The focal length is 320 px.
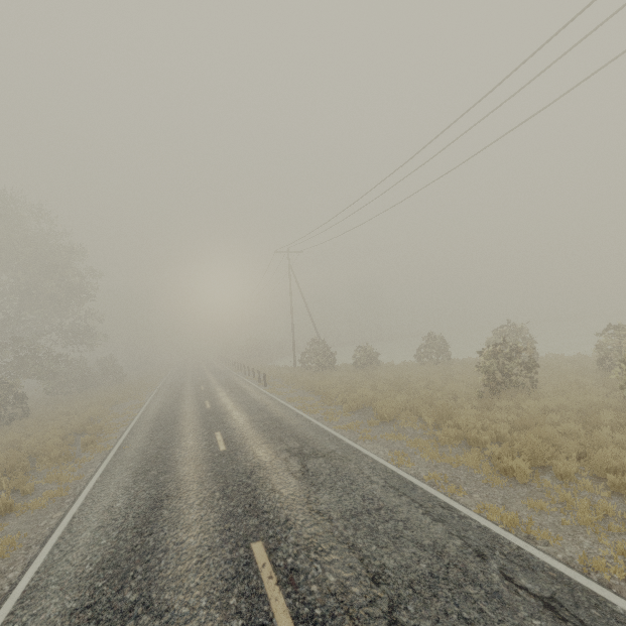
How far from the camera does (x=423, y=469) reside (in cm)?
797

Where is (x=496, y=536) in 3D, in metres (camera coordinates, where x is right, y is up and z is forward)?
(2.89, -3.55, 5.09)

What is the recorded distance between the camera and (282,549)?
17.0 feet

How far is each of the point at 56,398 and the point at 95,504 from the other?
87.4ft

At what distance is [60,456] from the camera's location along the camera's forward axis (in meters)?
12.1

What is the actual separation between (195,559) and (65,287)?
29.9 metres

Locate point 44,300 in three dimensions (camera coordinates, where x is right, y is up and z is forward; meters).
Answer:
(-22.34, 0.91, 26.75)

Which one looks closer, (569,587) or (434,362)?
(569,587)

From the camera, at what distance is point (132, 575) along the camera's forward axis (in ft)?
16.6

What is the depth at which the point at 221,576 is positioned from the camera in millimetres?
4767

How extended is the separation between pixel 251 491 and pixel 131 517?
253cm

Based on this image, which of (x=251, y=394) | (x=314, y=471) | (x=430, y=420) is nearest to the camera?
(x=314, y=471)

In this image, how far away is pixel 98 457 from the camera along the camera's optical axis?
38.9 ft

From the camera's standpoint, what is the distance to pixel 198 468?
8991 millimetres

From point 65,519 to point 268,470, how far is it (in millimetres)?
4613

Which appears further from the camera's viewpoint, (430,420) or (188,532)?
(430,420)

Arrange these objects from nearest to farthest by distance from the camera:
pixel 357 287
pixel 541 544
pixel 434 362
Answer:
pixel 541 544, pixel 434 362, pixel 357 287

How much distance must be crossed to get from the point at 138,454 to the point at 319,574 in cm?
890

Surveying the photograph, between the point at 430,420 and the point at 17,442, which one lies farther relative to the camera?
the point at 17,442

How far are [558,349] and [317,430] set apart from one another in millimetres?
27663

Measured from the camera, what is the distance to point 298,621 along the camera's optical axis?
12.7ft

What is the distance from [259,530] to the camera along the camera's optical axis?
5757mm
